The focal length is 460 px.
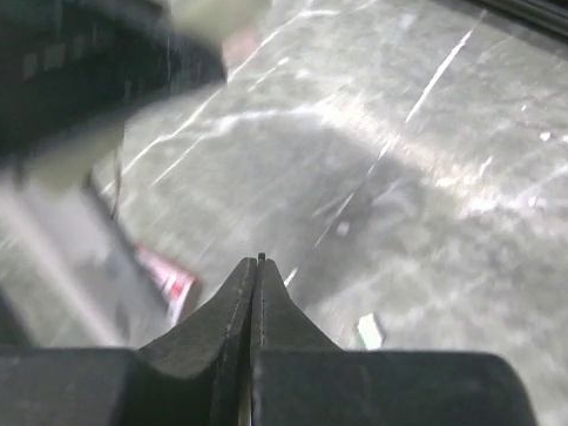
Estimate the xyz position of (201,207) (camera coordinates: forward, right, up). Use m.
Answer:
(0.342, -0.062, 0.004)

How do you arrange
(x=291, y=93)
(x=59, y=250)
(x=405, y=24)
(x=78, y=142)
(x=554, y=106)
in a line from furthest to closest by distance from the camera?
(x=291, y=93)
(x=405, y=24)
(x=554, y=106)
(x=59, y=250)
(x=78, y=142)

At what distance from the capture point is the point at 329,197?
0.975ft

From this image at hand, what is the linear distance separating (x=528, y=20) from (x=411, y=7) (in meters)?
0.068

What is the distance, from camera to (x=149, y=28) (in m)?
0.130

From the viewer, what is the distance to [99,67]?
5.18 inches

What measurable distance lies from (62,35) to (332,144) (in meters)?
0.199

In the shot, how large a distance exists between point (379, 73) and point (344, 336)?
0.165 metres

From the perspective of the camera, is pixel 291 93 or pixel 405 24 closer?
pixel 405 24

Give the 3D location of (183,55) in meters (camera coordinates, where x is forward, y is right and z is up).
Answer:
(0.137, -0.030, 0.047)

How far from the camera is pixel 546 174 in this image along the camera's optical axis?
24.3 centimetres

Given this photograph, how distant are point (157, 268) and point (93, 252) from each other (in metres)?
0.163

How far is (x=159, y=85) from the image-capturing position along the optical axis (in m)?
0.139

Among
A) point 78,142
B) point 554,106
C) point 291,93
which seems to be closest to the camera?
point 78,142

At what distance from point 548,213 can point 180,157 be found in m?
0.251

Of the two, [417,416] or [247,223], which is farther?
[247,223]

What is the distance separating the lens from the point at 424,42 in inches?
11.10

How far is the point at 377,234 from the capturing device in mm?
280

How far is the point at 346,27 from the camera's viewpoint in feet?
1.007

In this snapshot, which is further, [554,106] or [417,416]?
[554,106]

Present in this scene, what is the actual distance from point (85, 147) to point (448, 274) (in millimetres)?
200

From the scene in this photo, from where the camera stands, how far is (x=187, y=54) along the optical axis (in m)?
0.138

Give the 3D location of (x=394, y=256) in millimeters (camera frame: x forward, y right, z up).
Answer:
(273, 65, -26)
